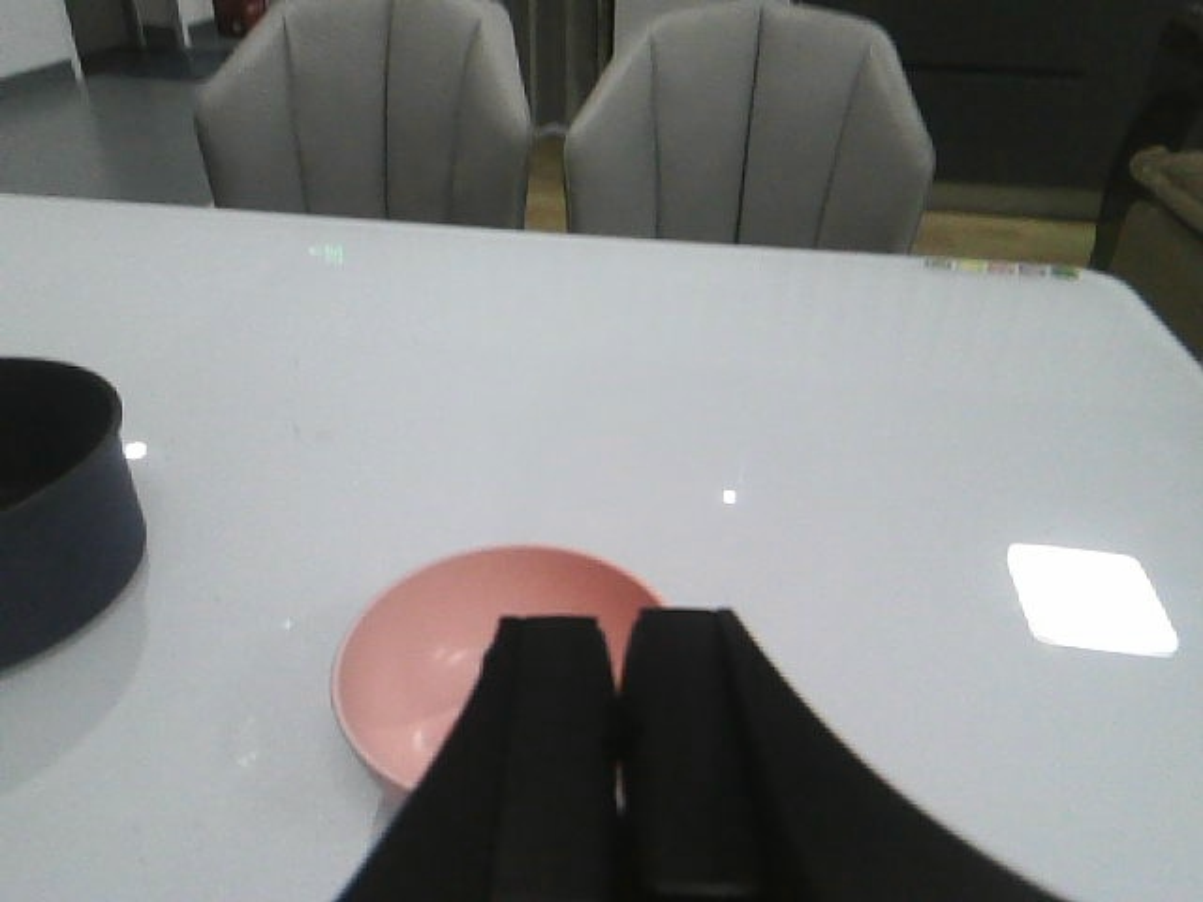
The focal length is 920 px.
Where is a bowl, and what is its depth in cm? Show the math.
Location: (406, 666)
Edge pixels: (339, 720), (616, 569)
Apparent span = √((616 − 339)² + (720 − 569)²) = 315 px
True span ≈ 13.2 cm
Depth = focal length × true span / apparent span = 920 × 13.2 / 315 = 38.6 cm
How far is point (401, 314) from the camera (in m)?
0.751
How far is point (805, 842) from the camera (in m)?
0.071
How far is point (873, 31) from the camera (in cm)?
111.7
